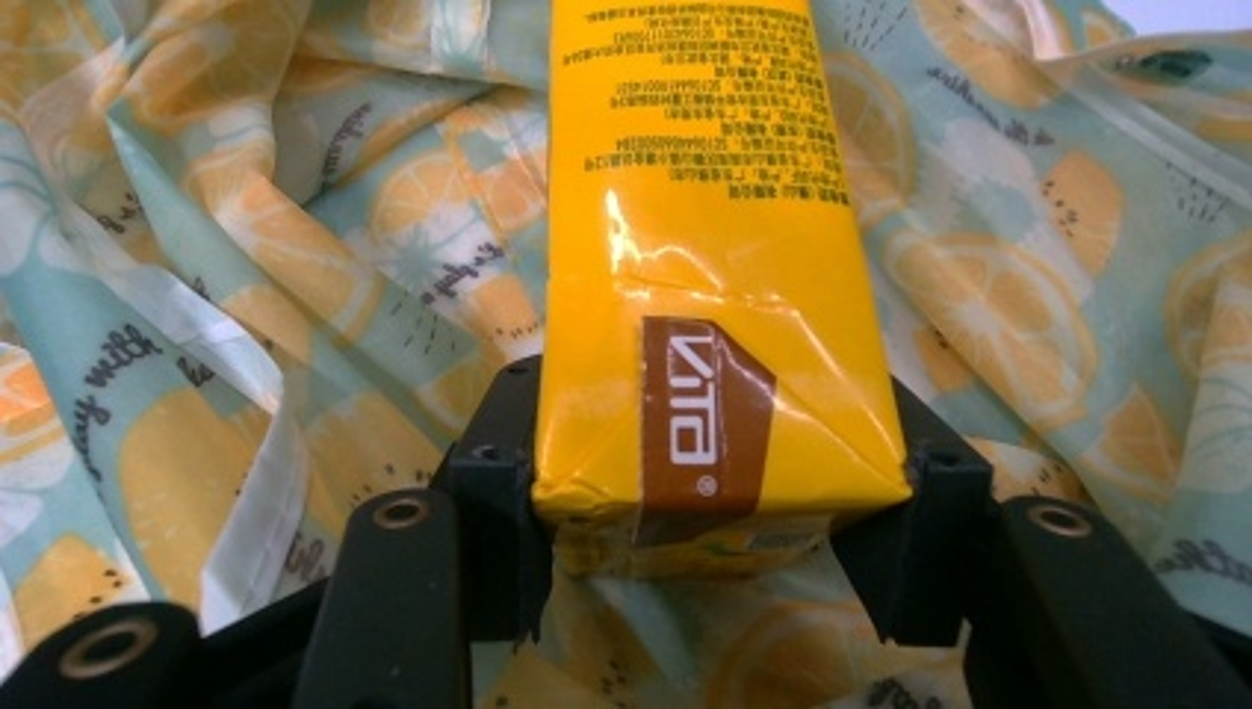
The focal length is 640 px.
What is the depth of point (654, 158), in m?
0.073
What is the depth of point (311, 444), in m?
0.088
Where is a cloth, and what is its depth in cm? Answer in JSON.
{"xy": [222, 223], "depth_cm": 10.5}
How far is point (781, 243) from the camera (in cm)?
7.0
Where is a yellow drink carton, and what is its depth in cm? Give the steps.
Position in the image: (710, 267)
Edges: (550, 286), (869, 286)
Apparent span = 869 − 550 = 319 px
True span ≈ 3.4 cm
Depth = focal length × true span / apparent span = 640 × 3.4 / 319 = 6.8 cm
